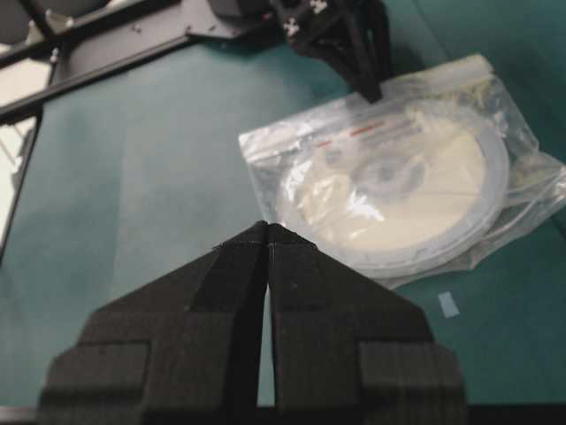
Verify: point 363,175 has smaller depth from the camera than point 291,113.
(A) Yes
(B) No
(A)

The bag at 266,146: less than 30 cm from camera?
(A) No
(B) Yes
(A)

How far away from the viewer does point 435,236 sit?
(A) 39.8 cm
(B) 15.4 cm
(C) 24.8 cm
(A)

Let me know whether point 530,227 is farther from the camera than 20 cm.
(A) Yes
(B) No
(A)

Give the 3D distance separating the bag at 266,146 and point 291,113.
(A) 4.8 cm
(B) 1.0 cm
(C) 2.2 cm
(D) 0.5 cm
(A)

